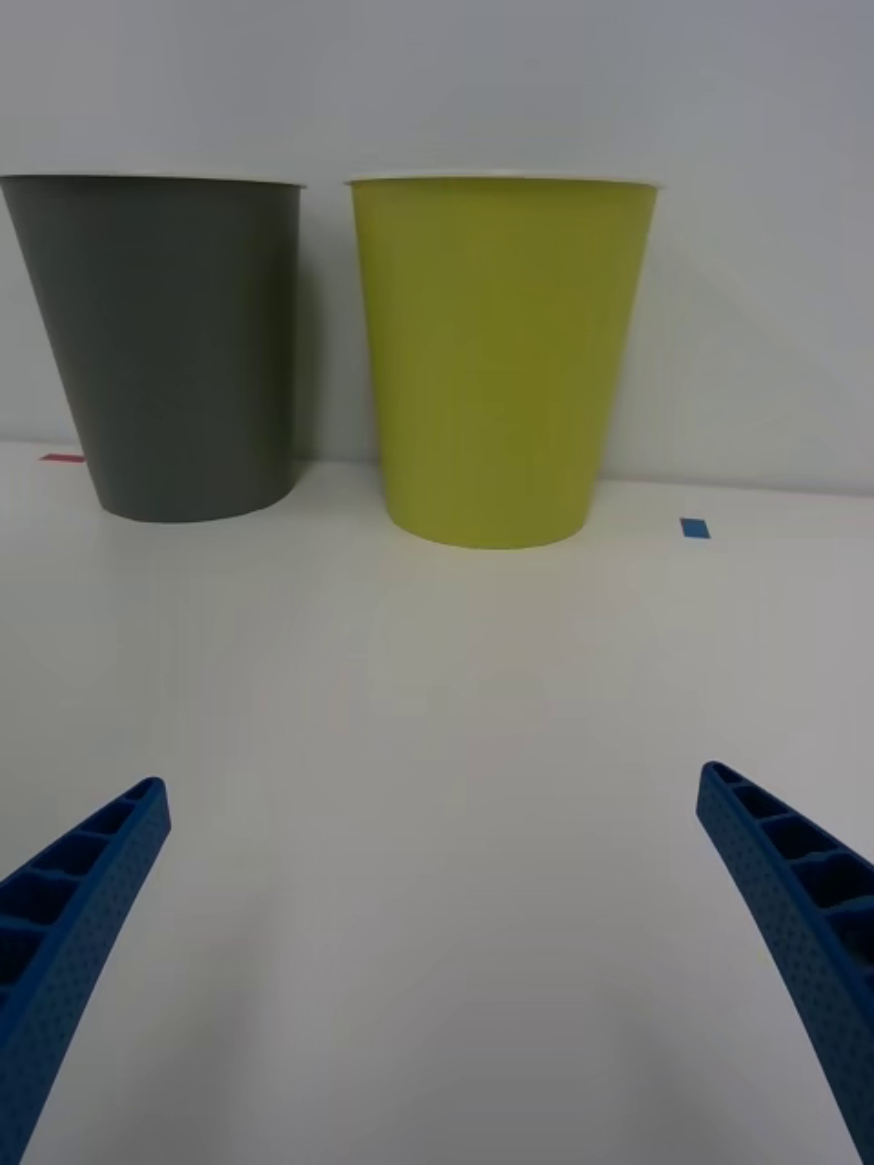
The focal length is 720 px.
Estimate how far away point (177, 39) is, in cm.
53.3
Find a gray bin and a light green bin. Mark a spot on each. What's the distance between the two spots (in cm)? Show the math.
Gray bin: at (181, 346), depth ~ 47.0 cm
Light green bin: at (494, 355), depth ~ 43.0 cm
Offset across the image ~ 20.5 cm
Depth offset = 47.0 - 43.0 = 4.0 cm
Distance = sqrt(offset across the image**2 + depth offset**2) = sqrt(20.5**2 + 4.0**2) = 20.9 cm
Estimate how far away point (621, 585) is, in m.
0.454
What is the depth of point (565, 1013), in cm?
20.8
